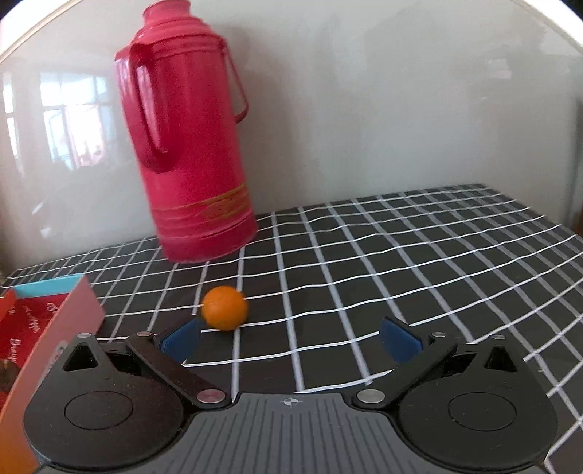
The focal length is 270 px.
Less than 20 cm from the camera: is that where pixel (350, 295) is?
Nope

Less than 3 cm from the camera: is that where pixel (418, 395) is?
Nope

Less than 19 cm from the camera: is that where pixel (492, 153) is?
Nope

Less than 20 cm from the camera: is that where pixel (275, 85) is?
Nope

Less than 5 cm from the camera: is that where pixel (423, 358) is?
Nope

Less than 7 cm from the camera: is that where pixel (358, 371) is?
Nope

